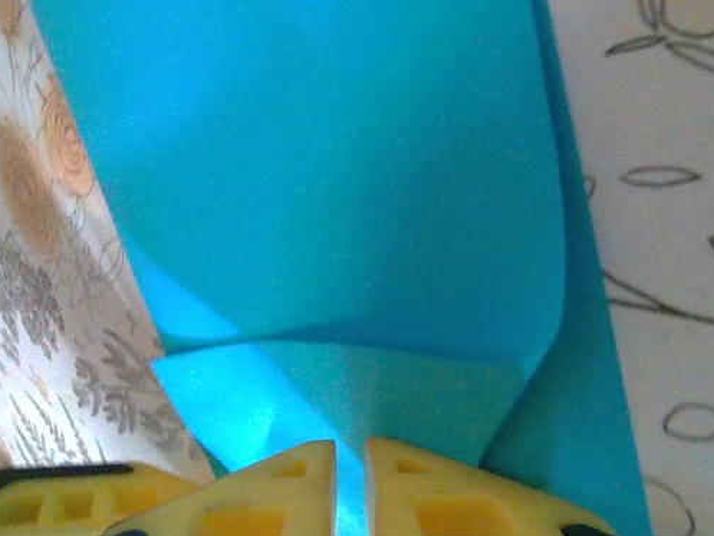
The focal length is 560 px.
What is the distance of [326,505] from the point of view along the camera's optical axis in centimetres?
7.0

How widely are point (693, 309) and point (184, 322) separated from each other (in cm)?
9.5

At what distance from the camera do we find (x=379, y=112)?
0.232ft

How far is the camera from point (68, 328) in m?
0.177

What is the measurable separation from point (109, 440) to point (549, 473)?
15.8cm

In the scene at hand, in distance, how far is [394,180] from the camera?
73 mm

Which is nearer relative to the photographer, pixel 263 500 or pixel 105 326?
pixel 263 500

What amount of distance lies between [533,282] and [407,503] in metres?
0.031

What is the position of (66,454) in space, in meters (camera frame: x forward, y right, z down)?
(0.226, -0.118, 0.076)

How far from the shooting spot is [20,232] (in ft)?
0.584

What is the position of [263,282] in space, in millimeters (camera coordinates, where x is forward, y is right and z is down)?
(97, -16, 2)

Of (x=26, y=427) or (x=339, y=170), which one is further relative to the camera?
(x=26, y=427)

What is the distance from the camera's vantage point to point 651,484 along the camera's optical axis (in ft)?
0.214

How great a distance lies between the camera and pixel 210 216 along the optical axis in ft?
0.333

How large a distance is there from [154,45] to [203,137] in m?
0.018

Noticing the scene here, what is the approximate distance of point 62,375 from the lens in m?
0.197

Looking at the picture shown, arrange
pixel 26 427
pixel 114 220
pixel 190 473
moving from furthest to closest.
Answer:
pixel 26 427, pixel 190 473, pixel 114 220

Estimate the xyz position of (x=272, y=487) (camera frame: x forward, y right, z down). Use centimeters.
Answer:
(7.4, -1.1, 2.9)

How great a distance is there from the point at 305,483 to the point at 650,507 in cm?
4.2

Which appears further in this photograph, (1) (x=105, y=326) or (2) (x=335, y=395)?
(1) (x=105, y=326)

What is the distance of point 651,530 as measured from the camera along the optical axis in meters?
0.067

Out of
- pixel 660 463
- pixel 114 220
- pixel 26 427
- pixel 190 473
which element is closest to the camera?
pixel 660 463
